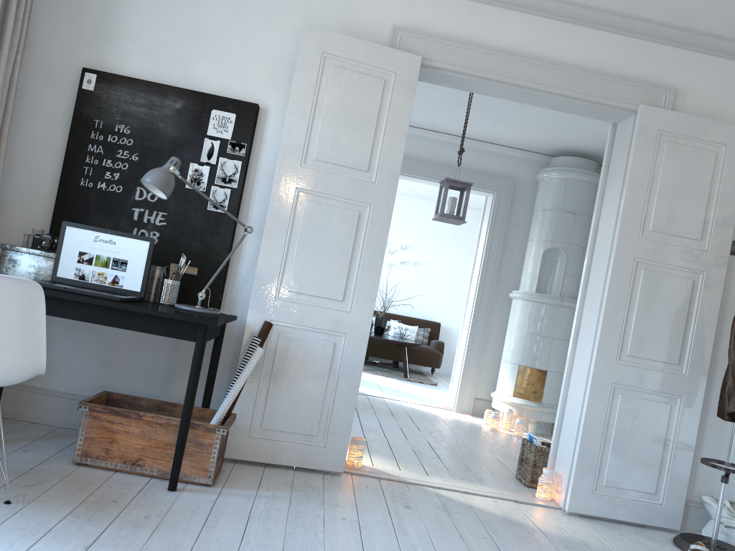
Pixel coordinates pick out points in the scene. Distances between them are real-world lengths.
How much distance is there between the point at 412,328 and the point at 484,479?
6.12 meters

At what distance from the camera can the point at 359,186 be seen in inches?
136

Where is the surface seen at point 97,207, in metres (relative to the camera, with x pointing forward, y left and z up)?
(3.39, 1.44, 0.42)

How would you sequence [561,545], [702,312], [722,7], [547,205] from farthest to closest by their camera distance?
1. [547,205]
2. [702,312]
3. [722,7]
4. [561,545]

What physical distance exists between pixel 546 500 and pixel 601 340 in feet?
3.26

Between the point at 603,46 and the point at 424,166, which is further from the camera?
the point at 424,166

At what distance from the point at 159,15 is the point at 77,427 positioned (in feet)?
7.48

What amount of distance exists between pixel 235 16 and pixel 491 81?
4.84ft

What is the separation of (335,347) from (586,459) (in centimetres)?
154

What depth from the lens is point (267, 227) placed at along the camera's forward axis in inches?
132

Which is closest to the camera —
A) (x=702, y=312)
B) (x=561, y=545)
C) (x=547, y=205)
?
(x=561, y=545)

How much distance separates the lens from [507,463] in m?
4.61

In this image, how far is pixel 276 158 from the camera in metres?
3.52

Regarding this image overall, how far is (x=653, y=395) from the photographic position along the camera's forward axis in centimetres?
359

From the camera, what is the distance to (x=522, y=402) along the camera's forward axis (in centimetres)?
609

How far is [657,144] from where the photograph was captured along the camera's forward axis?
3598 mm

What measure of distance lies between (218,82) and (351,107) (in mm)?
754

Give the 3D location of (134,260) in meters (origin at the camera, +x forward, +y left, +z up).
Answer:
(3.09, 1.13, 0.13)

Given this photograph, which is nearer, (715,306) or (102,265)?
(102,265)

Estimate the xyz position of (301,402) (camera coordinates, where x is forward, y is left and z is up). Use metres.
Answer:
(3.40, 0.36, -0.62)

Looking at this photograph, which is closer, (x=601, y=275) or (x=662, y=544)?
(x=662, y=544)

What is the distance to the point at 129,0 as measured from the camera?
3.47m

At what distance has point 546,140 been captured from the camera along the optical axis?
6.17m
